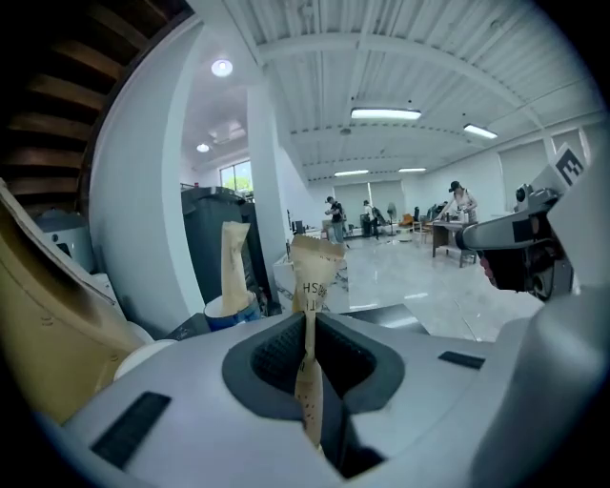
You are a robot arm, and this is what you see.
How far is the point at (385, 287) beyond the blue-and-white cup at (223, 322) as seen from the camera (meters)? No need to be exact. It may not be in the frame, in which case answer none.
1.8 metres

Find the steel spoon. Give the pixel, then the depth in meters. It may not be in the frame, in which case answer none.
none

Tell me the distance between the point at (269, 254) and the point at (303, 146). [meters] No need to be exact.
3.1 metres

